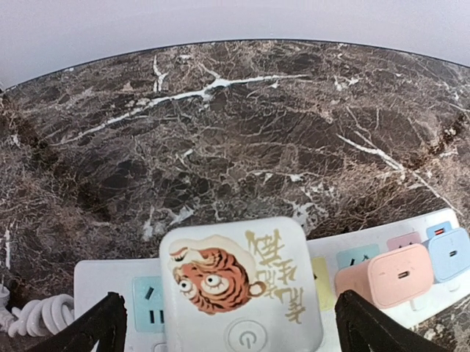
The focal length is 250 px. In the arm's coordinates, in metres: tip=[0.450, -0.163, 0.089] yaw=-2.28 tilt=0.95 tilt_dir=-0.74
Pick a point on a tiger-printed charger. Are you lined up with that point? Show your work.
Tiger-printed charger: at (240, 292)
Where the gripper would land if it went straight down: (234, 310)
Offset right in the picture: about 0.002 m
Offset up in the picture: about 0.007 m
Picture right, in the arm's axes = (cos(yaw), sin(yaw)) = (cos(-2.28), sin(-2.28)) = (-0.651, -0.759)
Picture up, in the arm's axes = (-sin(yaw), cos(yaw)) = (0.759, -0.651)
Move = offset right * picture right + offset up * picture up = 0.002 * (-0.651, -0.759) + 0.007 * (0.759, -0.651) = (0.004, -0.006) m
Target = tip + move = (0.450, -0.163) + (0.004, -0.006) = (0.454, -0.169) m
Length of the move = sqrt(0.004^2 + (-0.006)^2) = 0.007 m
Lined up (within 0.02 m)? 0.007 < 0.02, so yes
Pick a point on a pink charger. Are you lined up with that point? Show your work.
Pink charger: at (391, 279)
Where the gripper would land if it went straight down: (234, 310)
Offset right in the picture: about 0.076 m
Offset up in the picture: about 0.006 m
Picture right, in the arm's axes = (cos(yaw), sin(yaw)) = (cos(-2.28), sin(-2.28)) = (-0.651, -0.759)
Picture up, in the arm's axes = (-sin(yaw), cos(yaw)) = (0.759, -0.651)
Move = offset right * picture right + offset up * picture up = 0.076 * (-0.651, -0.759) + 0.006 * (0.759, -0.651) = (-0.045, -0.062) m
Target = tip + move = (0.450, -0.163) + (-0.045, -0.062) = (0.405, -0.225) m
Length of the move = sqrt((-0.045)^2 + (-0.062)^2) = 0.077 m
Lined up (within 0.02 m)? 0.077 >= 0.02, so no
